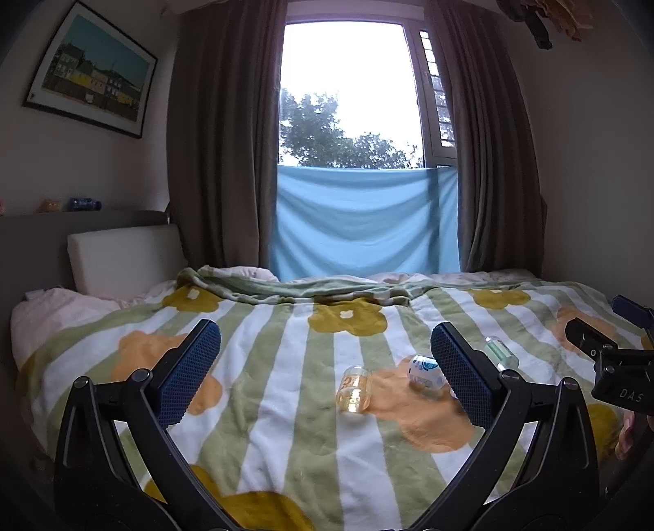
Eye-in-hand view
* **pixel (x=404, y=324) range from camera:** 70.4cm
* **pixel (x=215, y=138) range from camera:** 108.5cm
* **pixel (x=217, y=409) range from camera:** 35.9cm
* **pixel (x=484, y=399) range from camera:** 6.1cm
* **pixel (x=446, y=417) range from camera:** 32.8cm
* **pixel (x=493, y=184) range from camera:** 112.1cm
